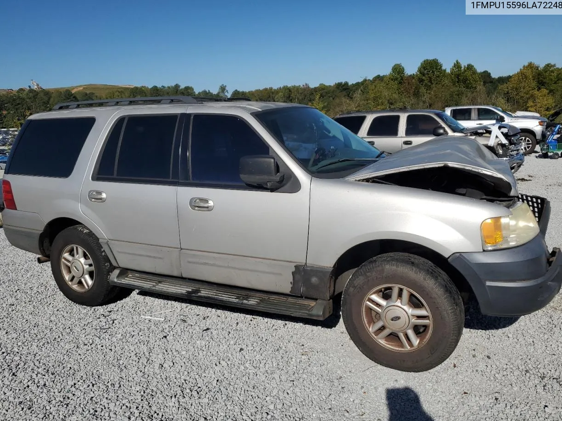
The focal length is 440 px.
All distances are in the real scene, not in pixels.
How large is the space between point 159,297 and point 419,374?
2.75 metres

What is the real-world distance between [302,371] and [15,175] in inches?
145

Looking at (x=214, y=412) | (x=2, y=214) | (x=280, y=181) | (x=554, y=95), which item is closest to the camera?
(x=214, y=412)

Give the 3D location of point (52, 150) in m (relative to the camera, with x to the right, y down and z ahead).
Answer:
(-2.34, -0.62, 4.54)

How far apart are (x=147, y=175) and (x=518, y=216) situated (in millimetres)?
2993

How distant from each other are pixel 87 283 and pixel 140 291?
0.61 m

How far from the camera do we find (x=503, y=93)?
41.0 m

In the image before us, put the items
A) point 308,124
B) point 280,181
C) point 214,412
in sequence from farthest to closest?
point 308,124
point 280,181
point 214,412

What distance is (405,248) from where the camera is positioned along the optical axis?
3.41 metres

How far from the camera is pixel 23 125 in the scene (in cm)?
472

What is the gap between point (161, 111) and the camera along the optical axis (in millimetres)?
4056

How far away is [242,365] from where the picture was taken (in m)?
3.35

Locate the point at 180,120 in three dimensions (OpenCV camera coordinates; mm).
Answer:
(-891, -805, 3939)

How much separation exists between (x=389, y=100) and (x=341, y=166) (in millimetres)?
37516

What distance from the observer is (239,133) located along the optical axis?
3709 mm

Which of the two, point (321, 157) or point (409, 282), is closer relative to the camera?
point (409, 282)

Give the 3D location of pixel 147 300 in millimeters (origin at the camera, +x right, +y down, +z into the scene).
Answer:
(-1398, 941, 4626)

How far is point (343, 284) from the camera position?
3630 mm

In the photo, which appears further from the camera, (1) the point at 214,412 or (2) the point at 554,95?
(2) the point at 554,95

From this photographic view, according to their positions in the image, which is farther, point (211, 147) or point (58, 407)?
point (211, 147)

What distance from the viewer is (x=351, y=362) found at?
3.36 metres

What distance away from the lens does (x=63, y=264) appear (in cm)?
450

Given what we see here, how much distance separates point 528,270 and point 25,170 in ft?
15.5
